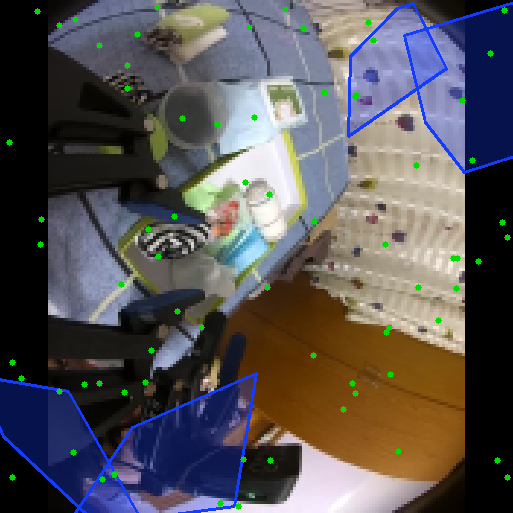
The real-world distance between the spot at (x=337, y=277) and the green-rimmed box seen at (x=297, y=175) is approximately 77.1cm.
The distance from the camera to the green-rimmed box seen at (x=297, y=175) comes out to 31.5cm.
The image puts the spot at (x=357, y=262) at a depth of 84.8cm.
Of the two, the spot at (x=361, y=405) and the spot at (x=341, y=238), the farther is the spot at (x=341, y=238).
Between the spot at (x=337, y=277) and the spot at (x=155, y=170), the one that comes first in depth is the spot at (x=155, y=170).
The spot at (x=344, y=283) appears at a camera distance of 90.5cm.
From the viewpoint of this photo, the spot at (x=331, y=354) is 79.2cm away.
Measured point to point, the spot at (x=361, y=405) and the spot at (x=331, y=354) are 31.0cm apart.
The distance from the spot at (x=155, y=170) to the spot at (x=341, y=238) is 95.1cm.
